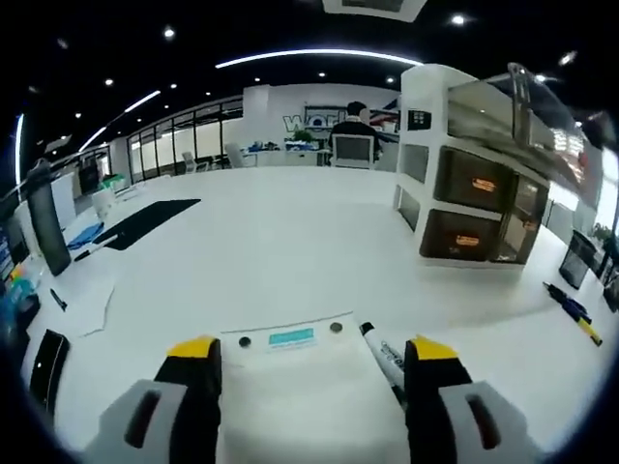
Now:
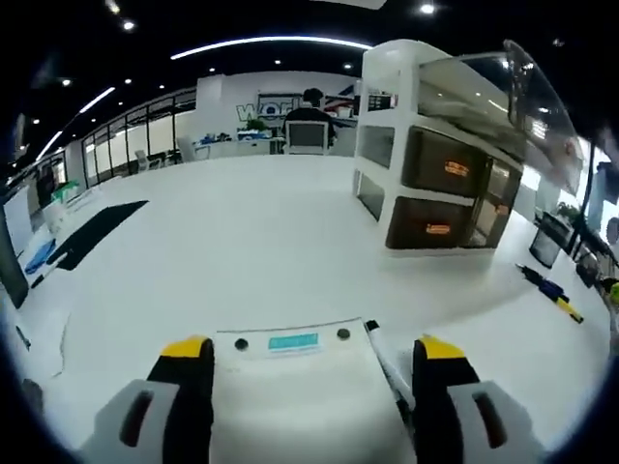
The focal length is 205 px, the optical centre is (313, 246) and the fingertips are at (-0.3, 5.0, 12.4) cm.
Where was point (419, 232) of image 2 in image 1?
[450, 244]
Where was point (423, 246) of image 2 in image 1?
[454, 257]
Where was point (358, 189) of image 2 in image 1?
[399, 203]
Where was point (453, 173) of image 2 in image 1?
[481, 189]
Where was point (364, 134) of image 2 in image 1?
[404, 152]
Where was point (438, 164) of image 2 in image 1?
[467, 181]
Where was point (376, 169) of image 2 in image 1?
[414, 184]
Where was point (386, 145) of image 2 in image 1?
[422, 162]
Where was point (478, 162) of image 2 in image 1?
[505, 179]
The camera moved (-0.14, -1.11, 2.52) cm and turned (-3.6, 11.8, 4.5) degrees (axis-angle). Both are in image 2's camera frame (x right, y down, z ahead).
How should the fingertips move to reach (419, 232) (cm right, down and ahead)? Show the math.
Match in image 1: (450, 244)
Lens distortion: too large to triangulate
Depth ≈ 19.8 cm
Right of the camera ≈ 11.3 cm
Down from the camera ≈ -1.5 cm
From the fingertips = (right, down, depth) - fingertips = (11.3, -1.5, 19.8) - (-0.3, 5.0, 12.4) = (11.6, -6.5, 7.4) cm
Between the fingers? no
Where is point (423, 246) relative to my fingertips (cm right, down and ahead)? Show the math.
Match in image 1: (454, 257)
Lens distortion: too large to triangulate
Depth ≈ 20.8 cm
Right of the camera ≈ 12.4 cm
Down from the camera ≈ 0.0 cm
From the fingertips = (right, down, depth) - fingertips = (12.4, 0.0, 20.8) - (-0.3, 5.0, 12.4) = (12.7, -5.0, 8.4) cm
Between the fingers? no
